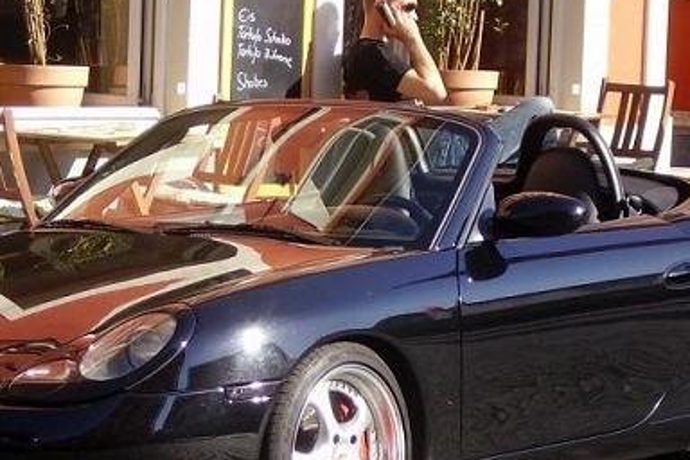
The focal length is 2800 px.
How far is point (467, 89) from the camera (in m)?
18.156
